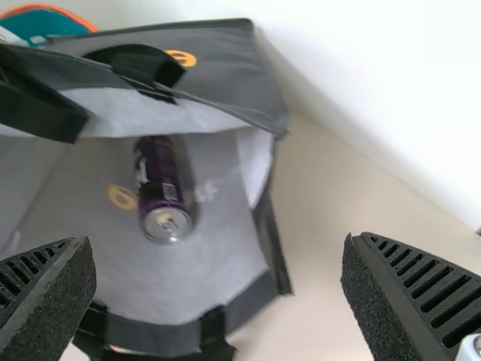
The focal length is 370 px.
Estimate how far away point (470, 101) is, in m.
0.35
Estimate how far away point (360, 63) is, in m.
0.42
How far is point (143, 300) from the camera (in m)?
0.35
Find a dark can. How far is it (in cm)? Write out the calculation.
Position in the image: (165, 217)
Edge pixels: (138, 194), (180, 184)
Apparent size = sqrt((180 - 138)^2 + (194 - 184)^2) = 43 px
Physical size: about 4.8 cm
Distance from the camera = focal length * physical size / apparent size = 370 * 4.8 / 43 = 41.3 cm
